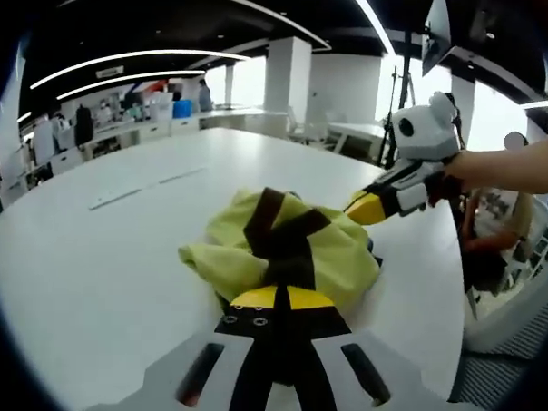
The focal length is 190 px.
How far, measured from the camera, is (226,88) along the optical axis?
5.141 meters

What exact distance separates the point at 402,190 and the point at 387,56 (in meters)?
4.771

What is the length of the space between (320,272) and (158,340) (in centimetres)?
14.5

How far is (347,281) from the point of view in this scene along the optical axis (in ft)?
0.404

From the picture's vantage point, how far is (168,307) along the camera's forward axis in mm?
140

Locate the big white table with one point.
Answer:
(101,255)

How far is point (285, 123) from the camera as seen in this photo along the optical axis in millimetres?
3311

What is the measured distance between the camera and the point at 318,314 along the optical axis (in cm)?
7.7

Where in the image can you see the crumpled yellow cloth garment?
(281,249)

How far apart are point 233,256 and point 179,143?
746mm

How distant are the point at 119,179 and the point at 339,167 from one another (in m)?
0.607

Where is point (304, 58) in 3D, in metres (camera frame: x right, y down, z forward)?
(0.633, -3.217, 3.276)

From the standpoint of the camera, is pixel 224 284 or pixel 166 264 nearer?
pixel 224 284

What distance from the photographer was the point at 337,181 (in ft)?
1.358

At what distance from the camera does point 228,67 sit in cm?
462.1

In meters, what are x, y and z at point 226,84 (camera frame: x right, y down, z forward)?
(-1.544, -3.829, 5.132)

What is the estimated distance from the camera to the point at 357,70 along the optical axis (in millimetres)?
3279

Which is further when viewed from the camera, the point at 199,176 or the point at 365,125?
the point at 365,125

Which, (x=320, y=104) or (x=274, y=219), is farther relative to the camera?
(x=320, y=104)
